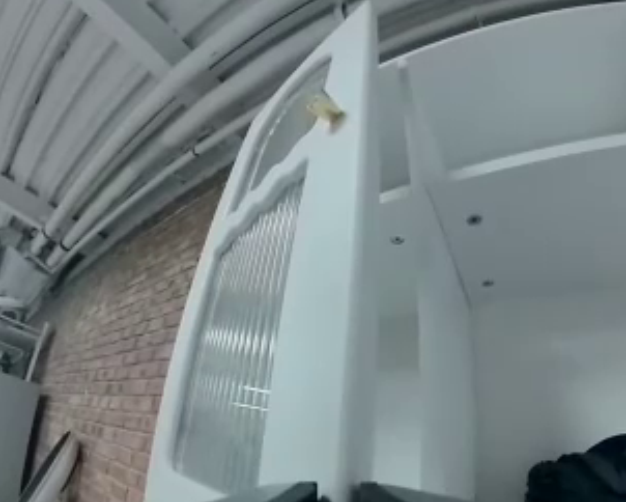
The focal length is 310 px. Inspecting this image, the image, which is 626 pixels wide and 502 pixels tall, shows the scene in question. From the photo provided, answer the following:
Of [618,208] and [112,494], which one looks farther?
[112,494]

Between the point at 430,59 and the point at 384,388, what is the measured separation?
1.693 ft

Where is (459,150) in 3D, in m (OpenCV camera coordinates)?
(0.271, -0.201, 0.569)

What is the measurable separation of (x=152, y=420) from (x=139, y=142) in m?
1.642

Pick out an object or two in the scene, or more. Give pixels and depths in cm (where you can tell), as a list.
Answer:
- small pale knob (326, 113): 21.8 cm
- ribbed glass panel (241, 330)

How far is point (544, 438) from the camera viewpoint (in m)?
0.265

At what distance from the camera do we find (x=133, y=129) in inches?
52.42

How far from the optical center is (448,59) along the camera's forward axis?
455 mm

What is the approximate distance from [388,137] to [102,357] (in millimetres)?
1464

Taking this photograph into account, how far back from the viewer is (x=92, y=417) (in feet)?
3.462

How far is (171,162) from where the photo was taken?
152.4 cm

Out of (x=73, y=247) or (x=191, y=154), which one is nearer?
(x=191, y=154)

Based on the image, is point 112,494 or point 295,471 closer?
point 295,471

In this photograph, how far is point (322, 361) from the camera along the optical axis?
0.418 ft

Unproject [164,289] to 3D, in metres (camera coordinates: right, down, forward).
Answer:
(-0.589, 0.133, 1.189)

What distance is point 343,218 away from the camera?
0.530ft

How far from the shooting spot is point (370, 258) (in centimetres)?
14.7

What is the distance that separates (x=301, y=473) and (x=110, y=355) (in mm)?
1456
